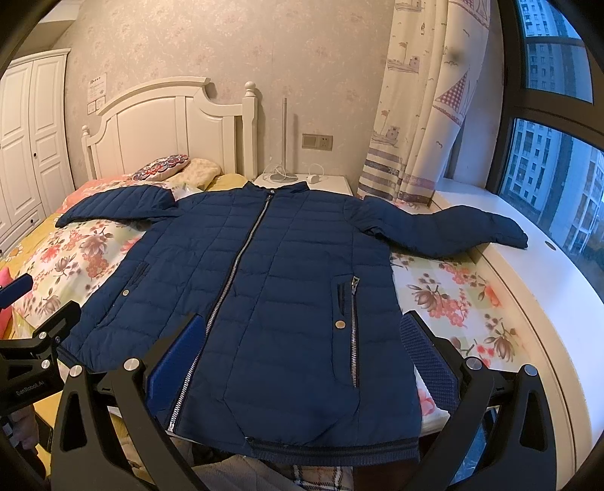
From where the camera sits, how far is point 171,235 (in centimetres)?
42.5

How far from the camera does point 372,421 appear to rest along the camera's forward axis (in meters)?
0.17

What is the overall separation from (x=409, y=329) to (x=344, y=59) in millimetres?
1323

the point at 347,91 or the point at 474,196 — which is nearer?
the point at 474,196

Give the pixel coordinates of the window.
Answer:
(547, 159)

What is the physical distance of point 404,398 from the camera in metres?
0.18

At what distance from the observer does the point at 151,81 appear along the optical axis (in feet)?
2.94

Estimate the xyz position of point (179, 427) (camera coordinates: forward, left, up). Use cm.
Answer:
(14.7, 11.6, -16.6)

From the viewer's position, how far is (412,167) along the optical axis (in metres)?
0.60

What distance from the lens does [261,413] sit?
17.6cm

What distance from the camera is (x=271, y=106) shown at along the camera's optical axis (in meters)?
1.09

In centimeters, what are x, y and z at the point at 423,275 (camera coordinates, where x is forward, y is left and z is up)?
(39.4, -22.4, -4.9)

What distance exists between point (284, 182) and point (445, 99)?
864mm

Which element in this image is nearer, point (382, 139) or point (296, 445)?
point (296, 445)

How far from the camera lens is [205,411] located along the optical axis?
16.9 centimetres

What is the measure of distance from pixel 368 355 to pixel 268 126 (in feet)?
4.07

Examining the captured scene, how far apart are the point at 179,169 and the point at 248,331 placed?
1.09m

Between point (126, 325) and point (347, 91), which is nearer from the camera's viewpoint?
point (126, 325)
